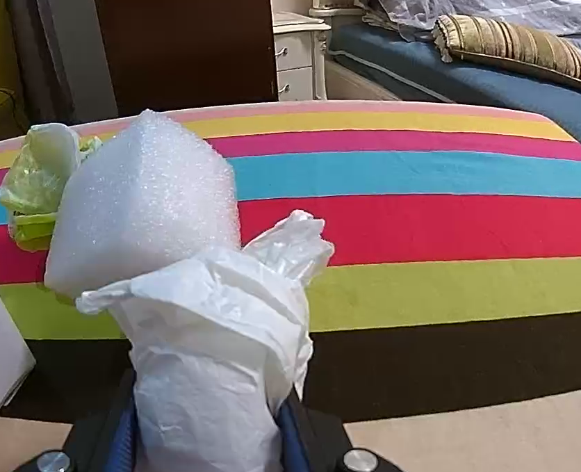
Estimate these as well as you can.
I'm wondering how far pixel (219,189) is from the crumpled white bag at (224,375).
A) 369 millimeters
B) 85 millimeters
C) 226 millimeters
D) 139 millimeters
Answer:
B) 85 millimeters
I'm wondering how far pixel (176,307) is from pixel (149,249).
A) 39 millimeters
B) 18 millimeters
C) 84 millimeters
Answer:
A) 39 millimeters
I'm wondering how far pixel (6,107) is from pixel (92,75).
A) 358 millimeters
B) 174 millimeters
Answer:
A) 358 millimeters
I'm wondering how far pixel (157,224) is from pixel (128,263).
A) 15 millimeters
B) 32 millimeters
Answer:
A) 15 millimeters
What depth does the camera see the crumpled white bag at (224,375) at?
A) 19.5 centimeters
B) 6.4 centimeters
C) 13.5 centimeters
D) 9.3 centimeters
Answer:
D) 9.3 centimeters
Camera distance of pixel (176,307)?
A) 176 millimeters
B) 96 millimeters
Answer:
B) 96 millimeters
